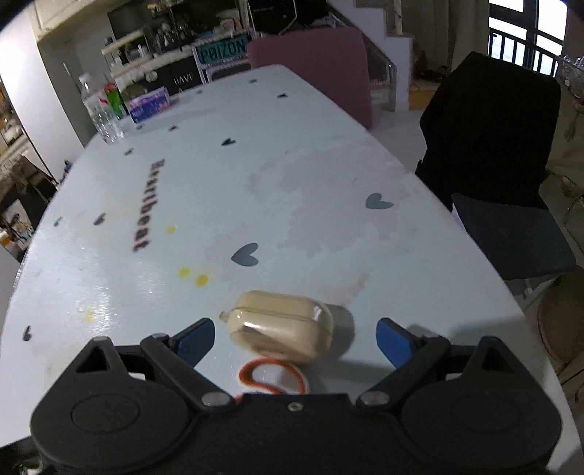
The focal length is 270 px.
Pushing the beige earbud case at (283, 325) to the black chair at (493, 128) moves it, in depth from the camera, farther
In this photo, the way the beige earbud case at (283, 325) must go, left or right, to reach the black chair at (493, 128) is right.
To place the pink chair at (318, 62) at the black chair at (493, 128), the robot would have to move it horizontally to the right in the image.
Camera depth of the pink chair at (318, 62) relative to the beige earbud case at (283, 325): farther.
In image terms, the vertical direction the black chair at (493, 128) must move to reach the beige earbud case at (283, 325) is down.
